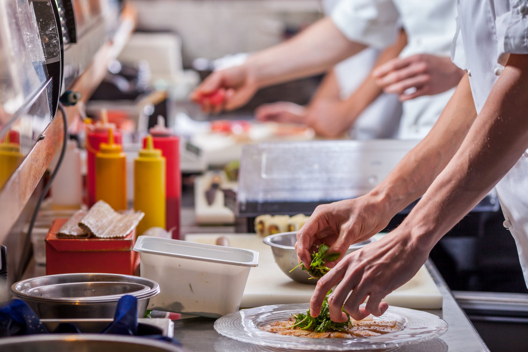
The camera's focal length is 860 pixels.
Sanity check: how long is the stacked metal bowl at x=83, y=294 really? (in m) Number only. 0.20
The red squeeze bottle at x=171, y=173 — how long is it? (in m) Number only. 0.25
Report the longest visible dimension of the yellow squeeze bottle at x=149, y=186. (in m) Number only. 0.18
